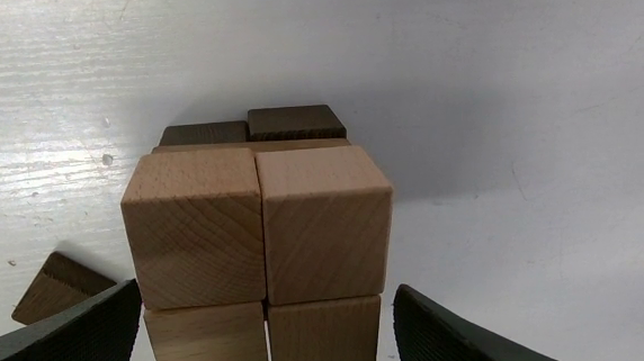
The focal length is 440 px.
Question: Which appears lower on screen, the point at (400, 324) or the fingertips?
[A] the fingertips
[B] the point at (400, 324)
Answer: B

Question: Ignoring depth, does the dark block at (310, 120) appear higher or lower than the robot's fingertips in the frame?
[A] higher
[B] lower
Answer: A

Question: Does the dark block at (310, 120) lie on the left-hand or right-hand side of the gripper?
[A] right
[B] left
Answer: A

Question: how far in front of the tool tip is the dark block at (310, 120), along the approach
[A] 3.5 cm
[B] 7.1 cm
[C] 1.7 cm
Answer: A

